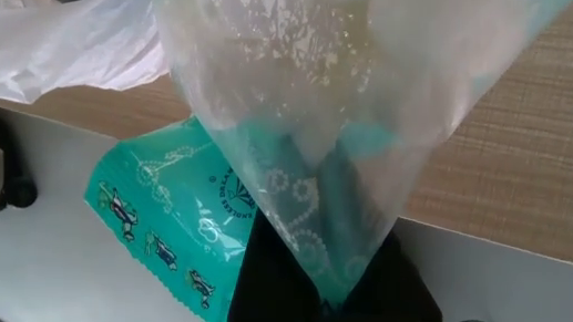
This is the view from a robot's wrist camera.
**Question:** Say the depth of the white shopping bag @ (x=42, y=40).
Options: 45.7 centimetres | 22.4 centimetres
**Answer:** 22.4 centimetres

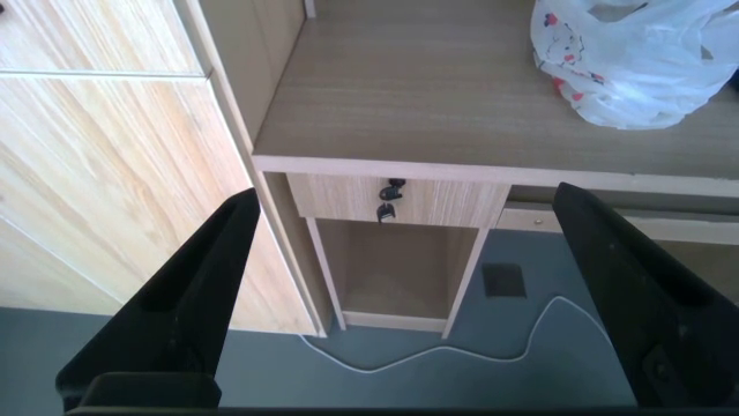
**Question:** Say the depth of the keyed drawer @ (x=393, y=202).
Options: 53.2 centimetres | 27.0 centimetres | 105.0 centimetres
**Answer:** 53.2 centimetres

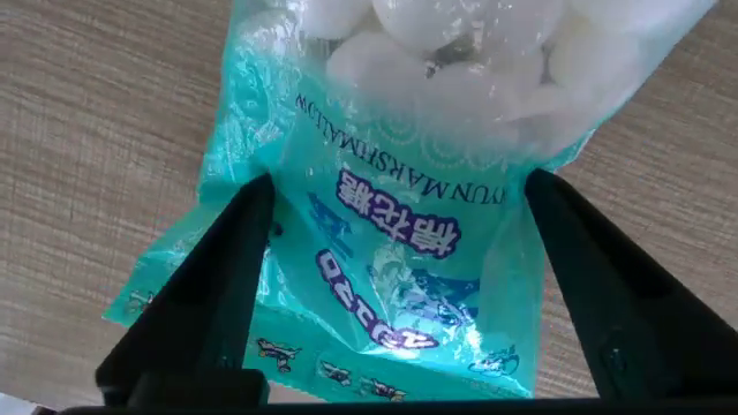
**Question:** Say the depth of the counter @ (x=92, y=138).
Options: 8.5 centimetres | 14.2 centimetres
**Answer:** 14.2 centimetres

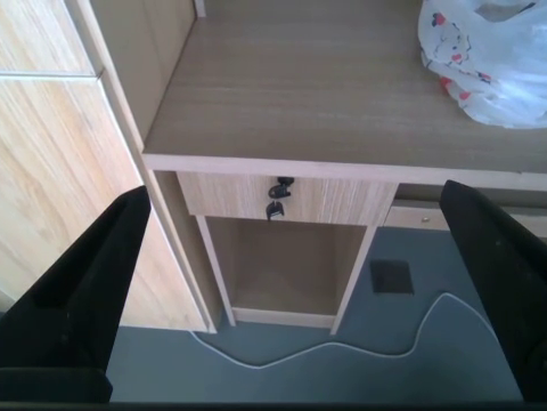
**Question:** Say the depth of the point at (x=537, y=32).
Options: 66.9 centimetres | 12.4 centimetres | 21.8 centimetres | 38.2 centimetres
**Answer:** 38.2 centimetres

